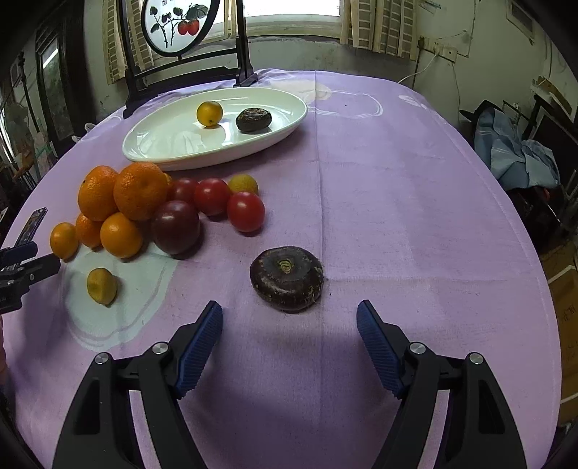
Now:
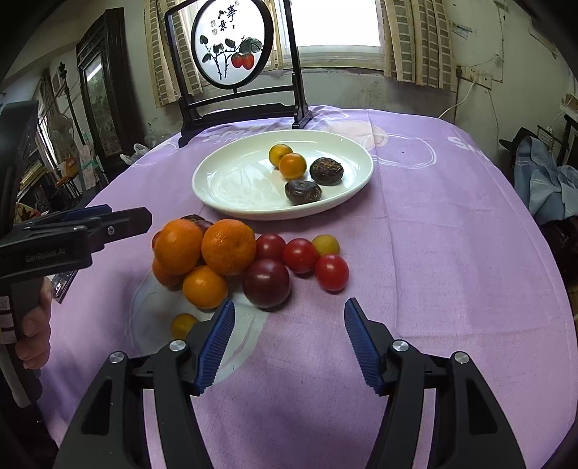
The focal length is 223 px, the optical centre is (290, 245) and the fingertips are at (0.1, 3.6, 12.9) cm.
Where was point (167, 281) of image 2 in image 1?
[90, 240]
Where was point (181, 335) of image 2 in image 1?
[95, 290]
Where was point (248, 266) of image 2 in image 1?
[155, 207]
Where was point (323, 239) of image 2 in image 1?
[238, 178]
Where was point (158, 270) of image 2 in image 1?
[83, 226]
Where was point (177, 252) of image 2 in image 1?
[92, 200]
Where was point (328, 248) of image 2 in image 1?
[243, 186]
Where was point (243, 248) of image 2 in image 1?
[150, 188]
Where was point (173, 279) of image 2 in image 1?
[95, 235]
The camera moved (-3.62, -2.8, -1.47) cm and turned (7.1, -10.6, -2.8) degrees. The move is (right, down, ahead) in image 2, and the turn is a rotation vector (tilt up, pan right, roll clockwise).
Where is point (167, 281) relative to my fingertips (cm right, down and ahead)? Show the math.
Match in image 1: (90, 240)
Lens distortion: too large to triangulate
Estimated depth ≈ 18.6 cm
Right of the camera ≈ -11.6 cm
Down from the camera ≈ 3.4 cm
Offset = (right, down, depth) − fingertips = (-11.6, 3.4, 18.6) − (0.1, 3.6, 12.9) = (-11.7, -0.2, 5.7) cm
Is that point where the fingertips would close? no
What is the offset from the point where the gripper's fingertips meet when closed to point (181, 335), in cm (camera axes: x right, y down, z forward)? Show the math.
Match in image 1: (95, 290)
Lens distortion: too large to triangulate
Estimated depth ≈ 14.4 cm
Right of the camera ≈ -8.2 cm
Down from the camera ≈ 6.7 cm
Offset = (right, down, depth) − fingertips = (-8.2, 6.7, 14.4) − (0.1, 3.6, 12.9) = (-8.3, 3.1, 1.5) cm
Is that point where the fingertips would close? no
